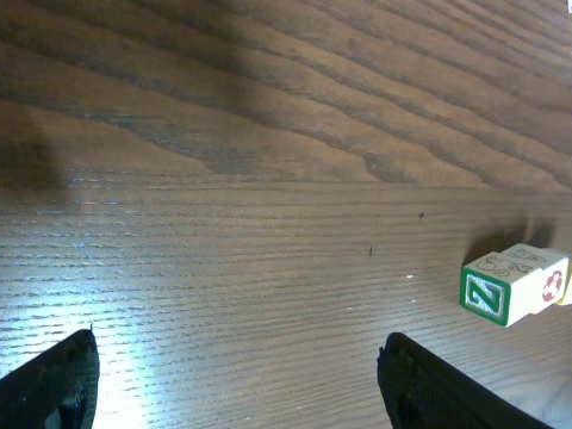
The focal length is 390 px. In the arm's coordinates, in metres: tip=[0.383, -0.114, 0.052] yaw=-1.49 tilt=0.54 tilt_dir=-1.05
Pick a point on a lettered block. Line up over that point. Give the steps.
Lettered block: at (551, 261)
Going straight down, the gripper lands at: (160, 269)
Gap right in the image ~ 0.232 m
Gap up in the image ~ -0.025 m (measured parallel to the ground, though from here the point appears above the landing spot)
Image right, in the arm's axes = (cos(yaw), sin(yaw)) = (cos(-1.49), sin(-1.49)) = (0.081, -0.997)
Image up, in the arm's axes = (-sin(yaw), cos(yaw)) = (0.997, 0.081)
Move = gap right * image right + gap up * image up = 0.232 * (0.081, -0.997) + (-0.025) * (0.997, 0.081) = (-0.006, -0.233) m
New position = tip + move = (0.383, -0.114) + (-0.006, -0.233) = (0.377, -0.347) m
Length of the move = sqrt((-0.006)**2 + (-0.233)**2) = 0.233 m
Already lined up (within 0.02 m)? 0.233 >= 0.02, so no
